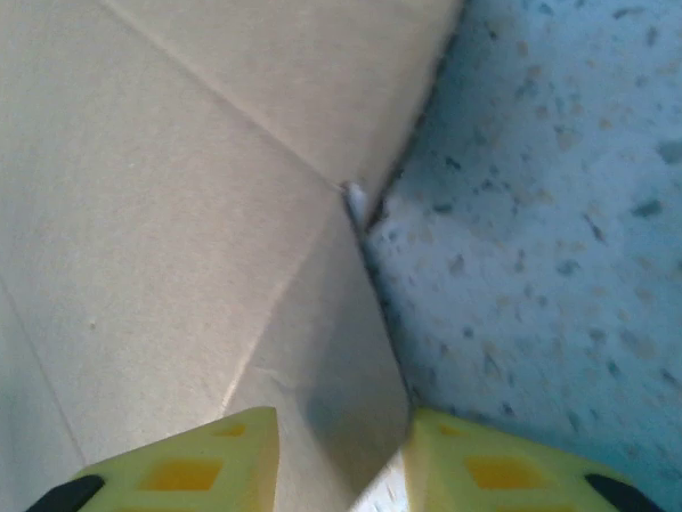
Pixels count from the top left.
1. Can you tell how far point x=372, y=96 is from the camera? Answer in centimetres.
That's 9.9 centimetres.
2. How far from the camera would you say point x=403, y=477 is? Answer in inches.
I'd say 3.7 inches.
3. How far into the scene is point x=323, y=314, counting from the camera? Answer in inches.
Depth: 4.2 inches.
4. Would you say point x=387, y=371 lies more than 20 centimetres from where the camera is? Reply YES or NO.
NO.
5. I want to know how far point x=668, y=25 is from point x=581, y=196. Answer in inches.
About 1.1 inches, straight-line.
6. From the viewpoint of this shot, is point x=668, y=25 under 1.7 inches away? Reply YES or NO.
NO.
